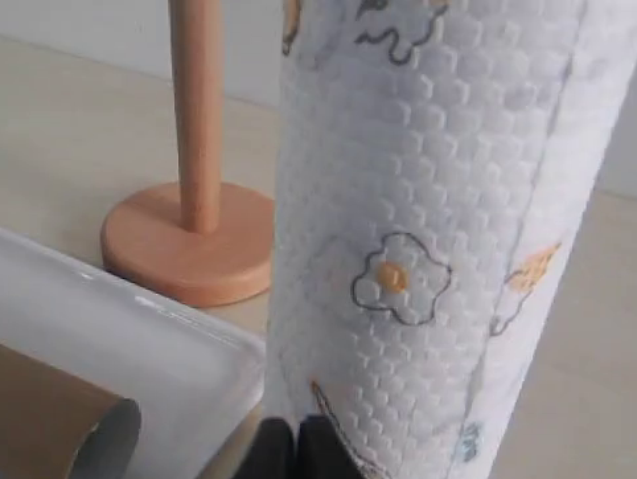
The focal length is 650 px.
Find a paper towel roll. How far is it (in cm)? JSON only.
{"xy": [449, 125], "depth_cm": 12.8}
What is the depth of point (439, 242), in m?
0.143
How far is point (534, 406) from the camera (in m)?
0.361
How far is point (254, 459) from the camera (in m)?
0.098
